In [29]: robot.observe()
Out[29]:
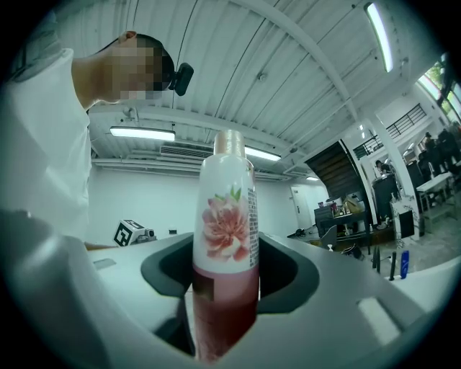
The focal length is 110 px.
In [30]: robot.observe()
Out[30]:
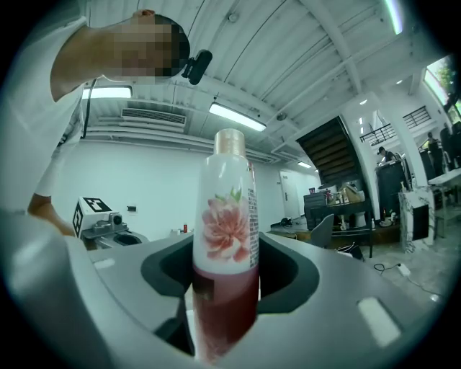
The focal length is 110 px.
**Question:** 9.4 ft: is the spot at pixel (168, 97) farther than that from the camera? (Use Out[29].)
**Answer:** No

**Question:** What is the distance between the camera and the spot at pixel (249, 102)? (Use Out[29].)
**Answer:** 5.1 ft

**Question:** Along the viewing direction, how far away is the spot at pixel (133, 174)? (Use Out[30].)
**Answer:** 6.1 ft

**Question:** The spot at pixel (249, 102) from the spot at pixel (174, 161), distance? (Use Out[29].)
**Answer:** 6.6 ft

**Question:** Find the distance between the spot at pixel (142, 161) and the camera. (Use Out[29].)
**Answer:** 6.8 ft

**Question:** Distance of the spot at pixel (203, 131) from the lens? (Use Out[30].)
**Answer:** 8.5 ft

